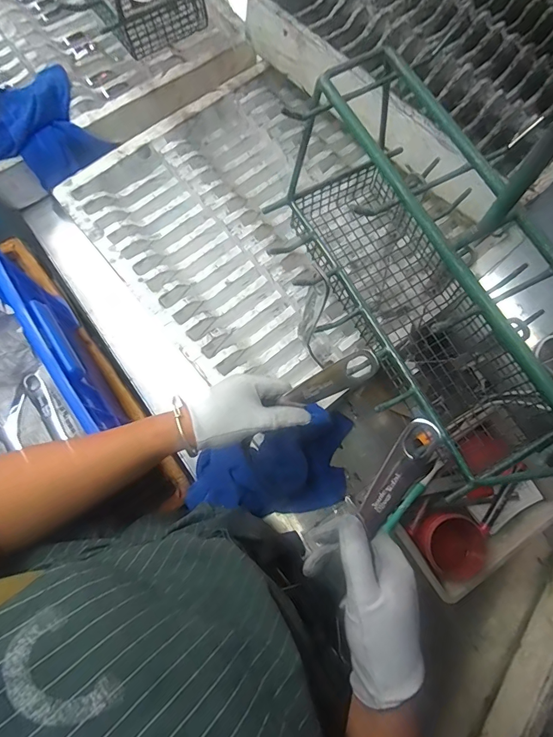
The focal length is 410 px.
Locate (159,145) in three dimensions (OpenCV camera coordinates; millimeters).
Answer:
(-190, -367, 706)

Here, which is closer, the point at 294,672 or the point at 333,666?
the point at 294,672

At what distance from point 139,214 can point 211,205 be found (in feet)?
0.40

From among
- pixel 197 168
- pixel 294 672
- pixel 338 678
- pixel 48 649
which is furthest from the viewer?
pixel 197 168

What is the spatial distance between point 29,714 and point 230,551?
17.3cm

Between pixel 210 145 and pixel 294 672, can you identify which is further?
pixel 210 145

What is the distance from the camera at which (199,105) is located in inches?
28.60

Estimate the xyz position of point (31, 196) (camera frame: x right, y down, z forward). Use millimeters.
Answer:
(-424, -296, 751)

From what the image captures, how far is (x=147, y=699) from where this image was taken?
0.21 meters

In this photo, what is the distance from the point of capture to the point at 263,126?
714mm

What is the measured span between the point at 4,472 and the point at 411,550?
50.8 cm

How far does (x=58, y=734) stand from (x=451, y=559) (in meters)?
0.54

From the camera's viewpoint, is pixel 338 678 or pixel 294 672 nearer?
pixel 294 672

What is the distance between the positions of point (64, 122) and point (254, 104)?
12.35 inches

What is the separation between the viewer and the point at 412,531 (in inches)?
23.13

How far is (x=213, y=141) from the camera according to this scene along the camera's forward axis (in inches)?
29.22

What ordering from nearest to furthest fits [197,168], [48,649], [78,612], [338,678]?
[48,649], [78,612], [338,678], [197,168]

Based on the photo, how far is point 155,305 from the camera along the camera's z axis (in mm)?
627

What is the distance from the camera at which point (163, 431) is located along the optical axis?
392mm

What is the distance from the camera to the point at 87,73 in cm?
76.8

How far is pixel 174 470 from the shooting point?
631mm

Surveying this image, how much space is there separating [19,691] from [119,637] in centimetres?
4.8

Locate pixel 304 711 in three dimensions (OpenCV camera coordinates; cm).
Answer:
(1.9, 22.3, 26.0)
